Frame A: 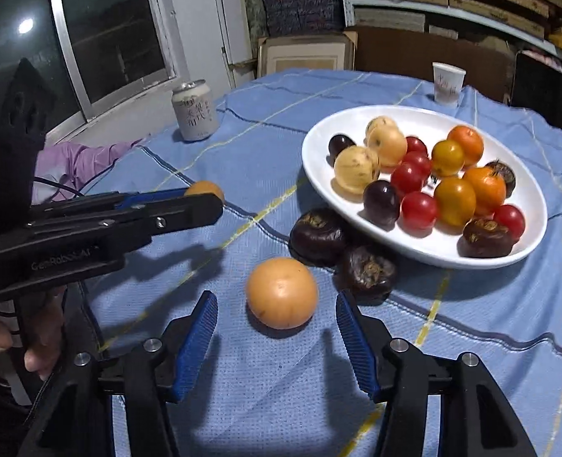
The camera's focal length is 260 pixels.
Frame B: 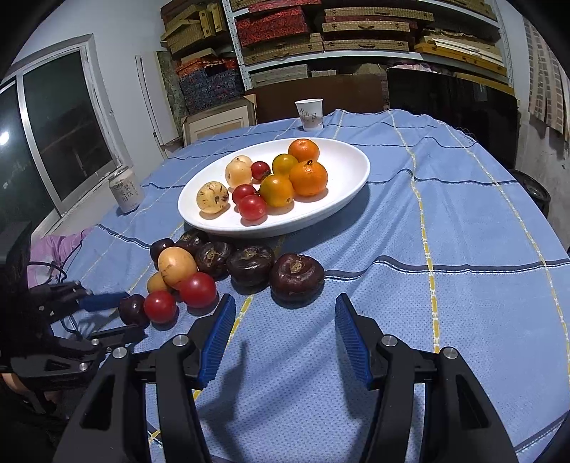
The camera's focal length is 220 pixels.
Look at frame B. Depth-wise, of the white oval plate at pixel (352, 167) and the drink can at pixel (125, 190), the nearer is the white oval plate.
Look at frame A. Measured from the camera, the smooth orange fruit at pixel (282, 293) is 0.132 metres away.
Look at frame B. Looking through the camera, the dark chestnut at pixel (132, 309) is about 0.155 metres away.
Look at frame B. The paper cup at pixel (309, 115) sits 0.494 metres from the camera.
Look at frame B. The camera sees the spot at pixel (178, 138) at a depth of 1.491 metres.
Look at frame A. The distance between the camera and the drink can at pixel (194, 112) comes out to 0.338 metres.
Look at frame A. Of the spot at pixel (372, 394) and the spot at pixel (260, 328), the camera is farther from the spot at pixel (260, 328).
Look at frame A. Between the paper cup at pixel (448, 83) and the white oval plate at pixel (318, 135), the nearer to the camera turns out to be the white oval plate.
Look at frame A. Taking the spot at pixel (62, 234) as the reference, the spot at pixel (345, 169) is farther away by 0.130 metres.
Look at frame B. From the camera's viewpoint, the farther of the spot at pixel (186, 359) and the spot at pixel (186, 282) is the spot at pixel (186, 282).
